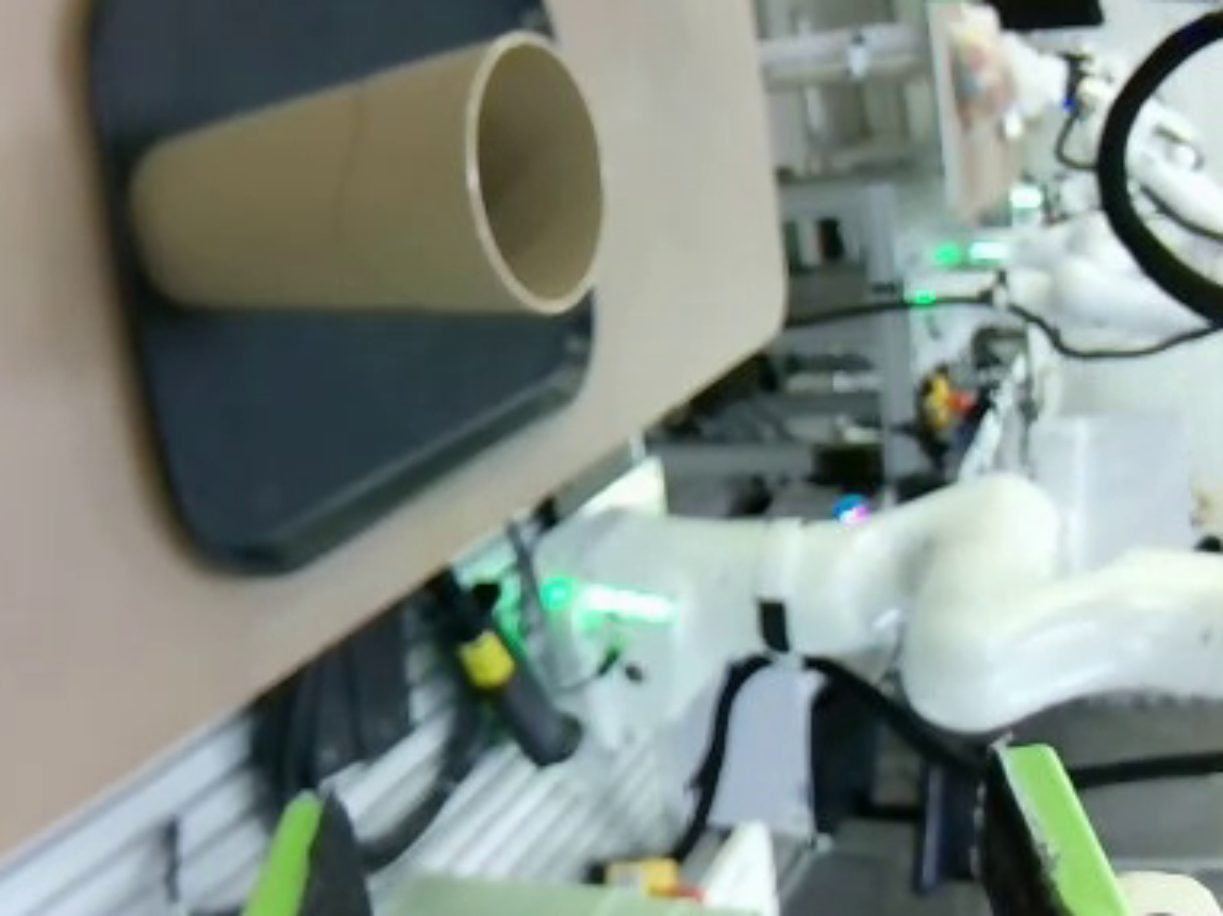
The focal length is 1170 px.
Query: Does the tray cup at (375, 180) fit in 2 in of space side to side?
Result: no
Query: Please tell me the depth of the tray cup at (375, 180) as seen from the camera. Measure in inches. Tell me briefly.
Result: From where the picture was taken, the tray cup at (375, 180) is about 13.1 in away.
